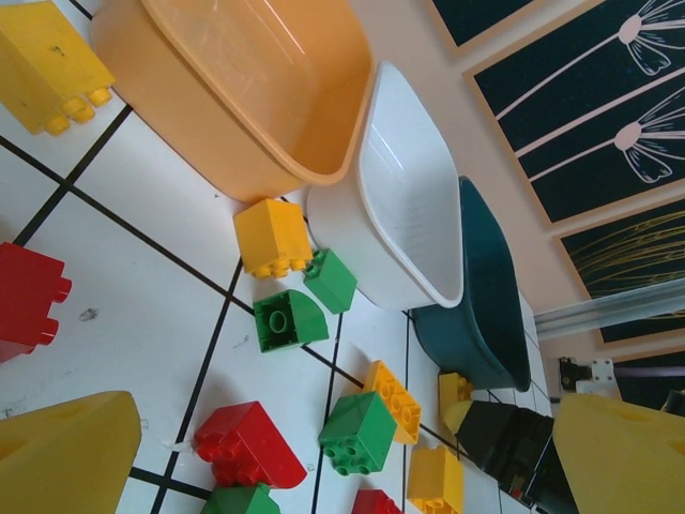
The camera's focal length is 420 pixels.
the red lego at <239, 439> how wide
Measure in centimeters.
3.7 cm

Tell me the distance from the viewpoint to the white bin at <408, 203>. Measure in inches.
19.4 in

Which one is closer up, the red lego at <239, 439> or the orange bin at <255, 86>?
The red lego

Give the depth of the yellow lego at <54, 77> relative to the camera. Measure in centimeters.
17.1 cm

